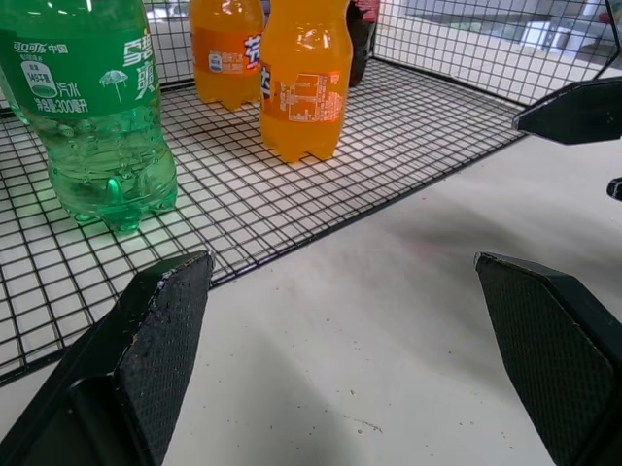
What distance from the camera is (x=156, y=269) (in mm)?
78

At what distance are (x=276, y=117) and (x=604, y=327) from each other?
22.0 cm

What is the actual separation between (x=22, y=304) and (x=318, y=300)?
12.8 centimetres

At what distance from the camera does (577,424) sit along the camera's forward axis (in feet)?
0.212

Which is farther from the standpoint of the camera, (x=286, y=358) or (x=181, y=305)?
(x=286, y=358)

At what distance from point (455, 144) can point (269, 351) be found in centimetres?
24.4

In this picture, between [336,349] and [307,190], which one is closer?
[336,349]

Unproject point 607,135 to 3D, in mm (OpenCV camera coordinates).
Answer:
(139, -46, 177)

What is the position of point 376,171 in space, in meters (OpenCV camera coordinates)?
(0.047, -0.044, 0.271)

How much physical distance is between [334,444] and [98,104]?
161 mm

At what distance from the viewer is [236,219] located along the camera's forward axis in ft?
0.711

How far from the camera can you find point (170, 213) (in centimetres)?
21.8

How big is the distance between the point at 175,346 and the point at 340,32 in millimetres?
219

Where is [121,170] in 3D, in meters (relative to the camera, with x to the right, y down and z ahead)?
(-0.091, -0.031, 0.184)

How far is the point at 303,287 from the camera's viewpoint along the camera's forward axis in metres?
0.181

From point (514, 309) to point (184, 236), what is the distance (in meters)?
0.164

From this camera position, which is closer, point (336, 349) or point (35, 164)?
point (336, 349)

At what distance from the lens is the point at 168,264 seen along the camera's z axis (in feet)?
0.271

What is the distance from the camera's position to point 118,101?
0.161 metres

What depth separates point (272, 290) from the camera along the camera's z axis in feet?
0.585

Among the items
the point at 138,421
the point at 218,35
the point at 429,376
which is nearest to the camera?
the point at 138,421

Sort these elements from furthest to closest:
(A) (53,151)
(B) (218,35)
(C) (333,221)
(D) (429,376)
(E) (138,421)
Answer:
(B) (218,35)
(C) (333,221)
(A) (53,151)
(D) (429,376)
(E) (138,421)

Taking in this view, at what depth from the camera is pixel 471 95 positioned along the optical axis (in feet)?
1.361
